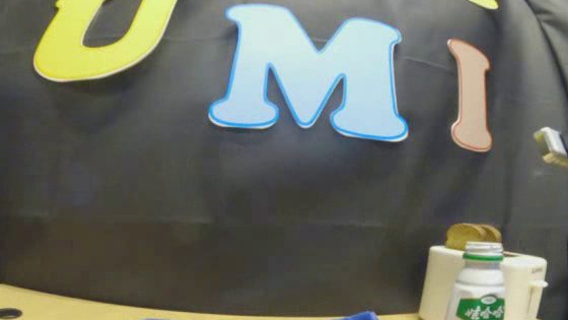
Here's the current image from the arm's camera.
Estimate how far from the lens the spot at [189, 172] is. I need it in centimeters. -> Around 56.2cm.
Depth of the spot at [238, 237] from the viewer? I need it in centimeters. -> Roughly 55.7cm.
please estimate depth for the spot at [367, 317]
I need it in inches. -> 16.2in, roughly.
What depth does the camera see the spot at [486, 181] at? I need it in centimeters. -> The camera is 64.6cm from the spot at [486, 181].
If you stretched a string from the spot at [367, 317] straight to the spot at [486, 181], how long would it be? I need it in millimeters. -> Roughly 465mm in a straight line.
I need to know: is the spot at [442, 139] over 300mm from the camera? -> Yes.
